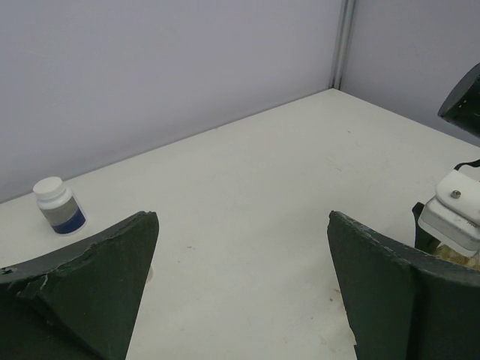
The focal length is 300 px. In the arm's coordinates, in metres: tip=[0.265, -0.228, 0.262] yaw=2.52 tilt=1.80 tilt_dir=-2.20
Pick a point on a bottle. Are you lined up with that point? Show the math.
Bottle: at (57, 204)
Where the gripper would land if lowered straight down: below the image
Error right in the image ~ -0.274 m
Error up in the image ~ 0.207 m
Image right, in the arm's axes = (cos(yaw), sin(yaw)) = (cos(2.52), sin(2.52)) = (-0.813, 0.582)
Image up, in the arm's axes = (-sin(yaw), cos(yaw)) = (-0.582, -0.813)
Move = error right * image right + error up * image up = -0.274 * (-0.813, 0.582) + 0.207 * (-0.582, -0.813) = (0.102, -0.328) m
New position = tip + move = (0.265, -0.228) + (0.102, -0.328) = (0.367, -0.556) m
Length of the move = sqrt(0.102**2 + (-0.328)**2) = 0.343 m
Lined up (within 0.02 m)? 0.343 >= 0.02, so no
